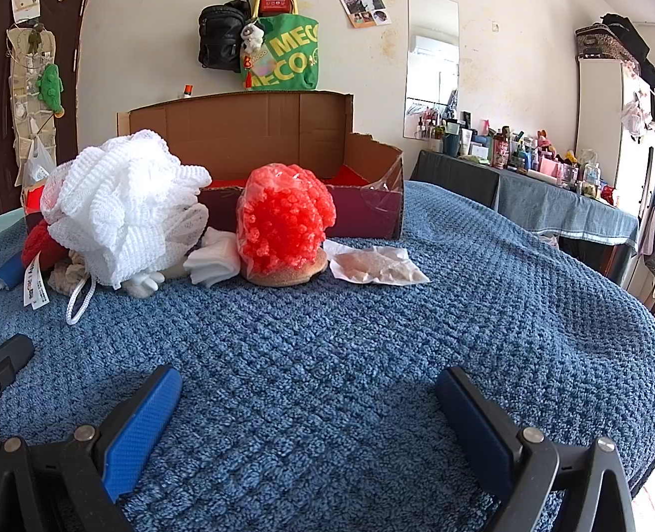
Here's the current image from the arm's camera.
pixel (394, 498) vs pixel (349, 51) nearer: Pixel (394, 498).
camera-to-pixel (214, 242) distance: 178mm.
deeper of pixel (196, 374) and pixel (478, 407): Pixel (196, 374).
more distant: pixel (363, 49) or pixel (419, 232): Pixel (363, 49).
